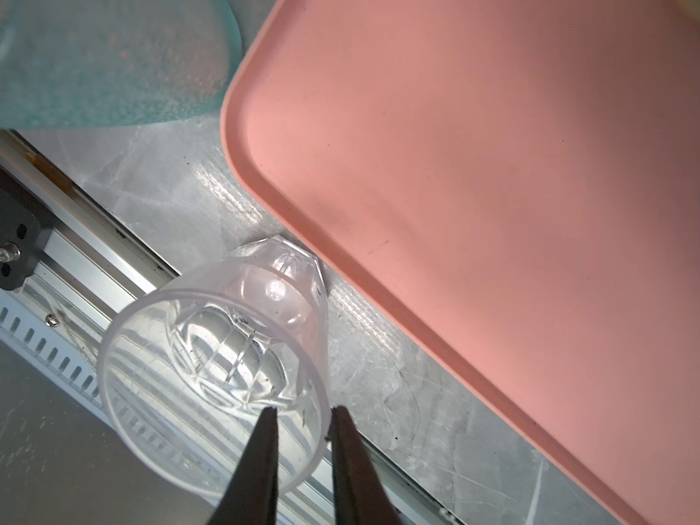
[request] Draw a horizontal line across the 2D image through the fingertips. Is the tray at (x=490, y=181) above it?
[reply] yes
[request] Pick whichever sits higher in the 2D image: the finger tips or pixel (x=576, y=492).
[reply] the finger tips
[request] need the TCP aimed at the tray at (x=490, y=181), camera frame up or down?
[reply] up
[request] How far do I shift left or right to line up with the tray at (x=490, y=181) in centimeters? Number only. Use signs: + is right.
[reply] +8.7
